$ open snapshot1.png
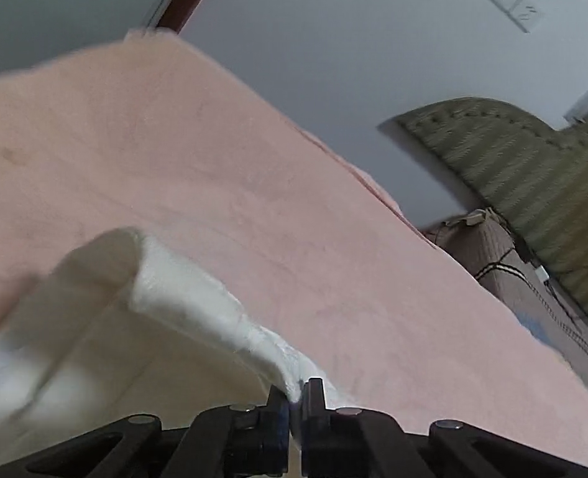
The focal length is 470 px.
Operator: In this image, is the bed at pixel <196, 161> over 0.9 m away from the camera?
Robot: No
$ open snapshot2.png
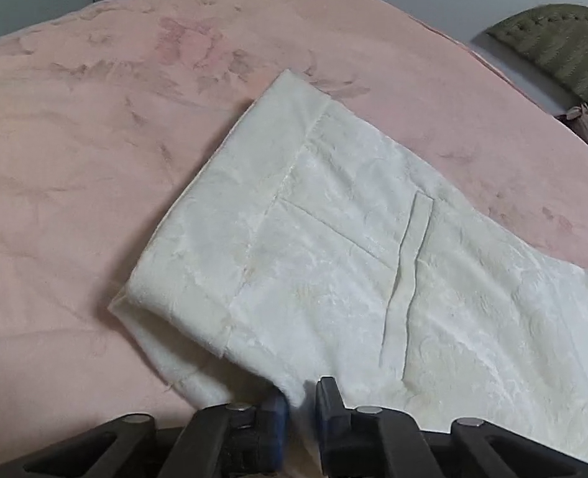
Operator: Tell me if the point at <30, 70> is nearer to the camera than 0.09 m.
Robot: No
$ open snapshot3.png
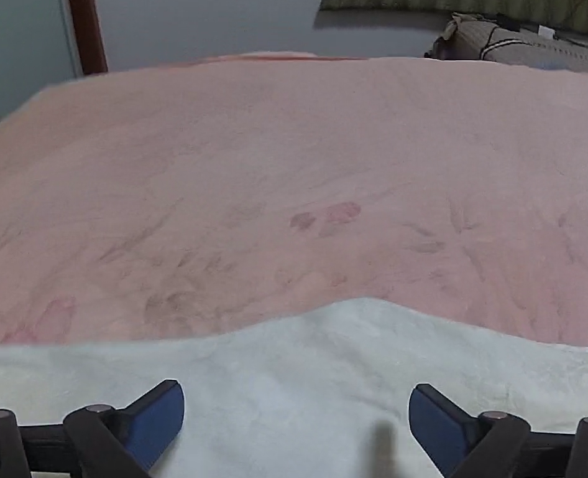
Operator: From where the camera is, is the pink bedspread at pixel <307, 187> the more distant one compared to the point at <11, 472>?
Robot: Yes
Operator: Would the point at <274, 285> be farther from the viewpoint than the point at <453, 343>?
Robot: Yes
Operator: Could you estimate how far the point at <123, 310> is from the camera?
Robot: About 0.24 m
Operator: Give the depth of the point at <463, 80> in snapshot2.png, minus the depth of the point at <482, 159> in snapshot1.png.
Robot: -0.74 m
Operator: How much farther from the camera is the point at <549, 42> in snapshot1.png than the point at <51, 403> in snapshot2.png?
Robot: 1.01 m
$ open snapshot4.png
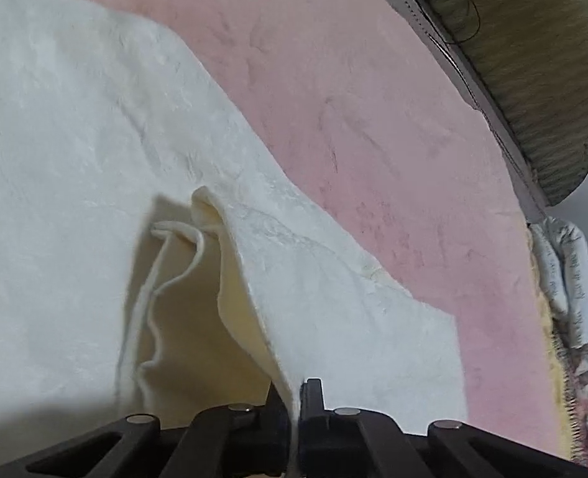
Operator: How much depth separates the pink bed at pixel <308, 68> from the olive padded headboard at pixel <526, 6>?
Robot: About 0.98 m
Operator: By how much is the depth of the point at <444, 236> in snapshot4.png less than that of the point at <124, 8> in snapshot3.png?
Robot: 0.85 m
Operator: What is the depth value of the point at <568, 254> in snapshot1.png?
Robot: About 1.36 m
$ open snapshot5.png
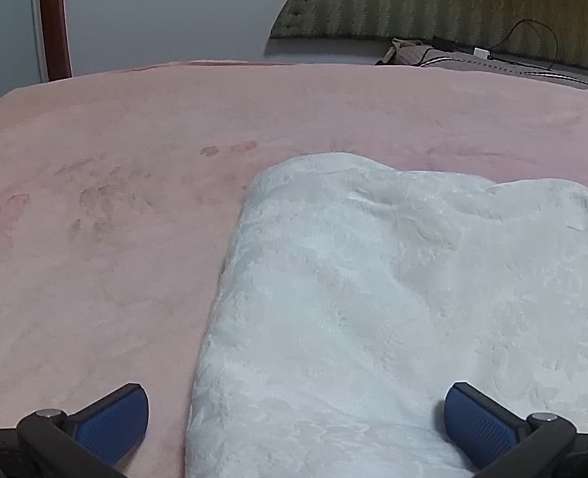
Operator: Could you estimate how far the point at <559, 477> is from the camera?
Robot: About 0.08 m
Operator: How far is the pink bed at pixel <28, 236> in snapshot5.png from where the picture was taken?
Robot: About 0.26 m
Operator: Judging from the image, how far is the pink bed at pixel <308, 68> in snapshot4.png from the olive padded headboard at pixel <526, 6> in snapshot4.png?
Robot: About 1.42 m
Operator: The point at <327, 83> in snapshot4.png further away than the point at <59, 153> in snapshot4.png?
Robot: Yes
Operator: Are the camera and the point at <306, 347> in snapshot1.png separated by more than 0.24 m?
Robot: Yes
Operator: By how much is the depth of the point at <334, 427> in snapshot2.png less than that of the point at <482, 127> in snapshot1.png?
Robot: 1.16 m
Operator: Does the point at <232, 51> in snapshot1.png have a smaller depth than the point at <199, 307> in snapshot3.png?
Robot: No
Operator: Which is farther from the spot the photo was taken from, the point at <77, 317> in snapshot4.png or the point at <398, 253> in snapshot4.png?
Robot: The point at <398, 253> in snapshot4.png
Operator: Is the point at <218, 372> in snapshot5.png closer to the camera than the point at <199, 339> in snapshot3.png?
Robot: Yes
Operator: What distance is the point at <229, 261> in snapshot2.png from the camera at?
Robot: About 0.17 m
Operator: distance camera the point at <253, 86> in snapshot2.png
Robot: About 0.31 m
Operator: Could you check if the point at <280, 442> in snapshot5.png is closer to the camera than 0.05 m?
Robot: No
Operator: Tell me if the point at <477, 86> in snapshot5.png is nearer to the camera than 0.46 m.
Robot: No
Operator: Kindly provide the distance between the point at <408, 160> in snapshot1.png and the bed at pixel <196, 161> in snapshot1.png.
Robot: About 1.07 m
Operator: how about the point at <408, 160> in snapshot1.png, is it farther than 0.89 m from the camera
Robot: Yes
